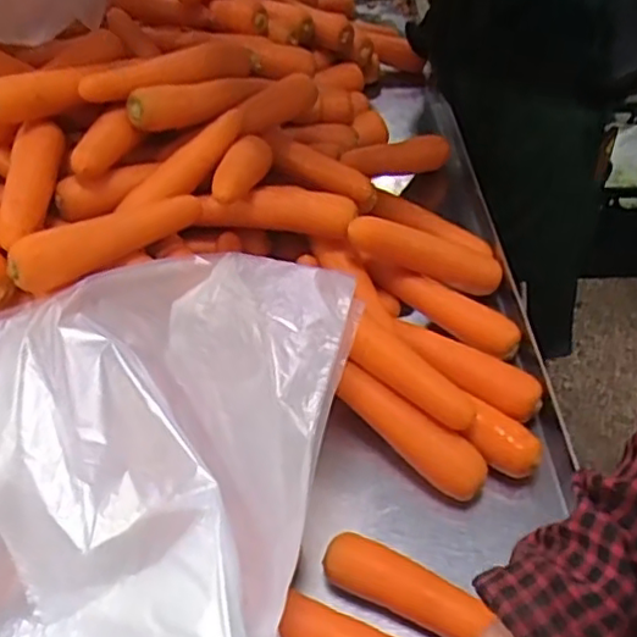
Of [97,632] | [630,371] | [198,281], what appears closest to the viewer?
[97,632]

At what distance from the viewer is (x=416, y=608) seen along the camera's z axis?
52.1 centimetres

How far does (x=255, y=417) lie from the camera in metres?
0.519

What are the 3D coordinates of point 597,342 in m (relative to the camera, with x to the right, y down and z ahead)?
(0.657, 0.056, 1.706)

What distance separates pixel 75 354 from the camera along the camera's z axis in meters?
0.556

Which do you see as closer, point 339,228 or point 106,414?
point 106,414

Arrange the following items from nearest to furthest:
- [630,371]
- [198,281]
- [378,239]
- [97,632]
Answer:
[97,632]
[198,281]
[378,239]
[630,371]

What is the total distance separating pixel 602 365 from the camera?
1676 mm

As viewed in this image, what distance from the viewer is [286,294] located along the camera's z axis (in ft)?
1.760

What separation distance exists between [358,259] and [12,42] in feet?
1.464

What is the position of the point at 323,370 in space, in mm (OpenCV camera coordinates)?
(4, 35, 492)

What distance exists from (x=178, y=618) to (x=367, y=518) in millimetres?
180

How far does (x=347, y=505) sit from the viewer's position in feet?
1.961

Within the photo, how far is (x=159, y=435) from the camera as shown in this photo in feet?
1.773

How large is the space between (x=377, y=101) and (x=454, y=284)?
40.8 cm

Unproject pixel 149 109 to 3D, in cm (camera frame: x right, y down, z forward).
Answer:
(-16.2, -20.0, 69.1)

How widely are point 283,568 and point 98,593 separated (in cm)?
14.5

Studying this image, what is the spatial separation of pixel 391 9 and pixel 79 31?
59.2 cm

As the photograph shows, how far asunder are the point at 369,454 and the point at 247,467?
0.141 meters

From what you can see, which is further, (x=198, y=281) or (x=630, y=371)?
(x=630, y=371)

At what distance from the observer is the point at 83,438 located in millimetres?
539

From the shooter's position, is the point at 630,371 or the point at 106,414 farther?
the point at 630,371

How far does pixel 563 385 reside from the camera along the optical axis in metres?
1.649
